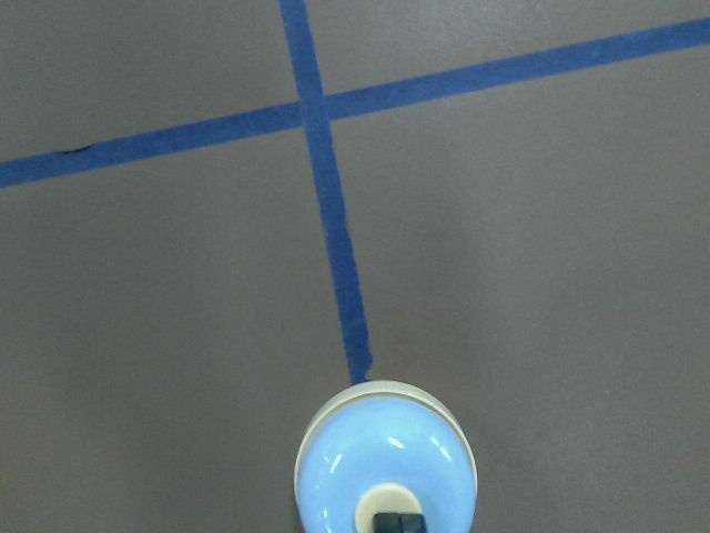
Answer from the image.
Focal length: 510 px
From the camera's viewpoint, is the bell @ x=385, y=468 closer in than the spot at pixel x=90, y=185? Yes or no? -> Yes.
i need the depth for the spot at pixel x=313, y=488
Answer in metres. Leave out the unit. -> 0.161
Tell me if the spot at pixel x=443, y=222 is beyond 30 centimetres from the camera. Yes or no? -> No.
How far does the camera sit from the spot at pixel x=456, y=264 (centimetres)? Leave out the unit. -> 19.5
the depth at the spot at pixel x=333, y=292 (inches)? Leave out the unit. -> 7.7
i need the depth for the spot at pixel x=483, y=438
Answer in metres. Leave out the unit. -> 0.193
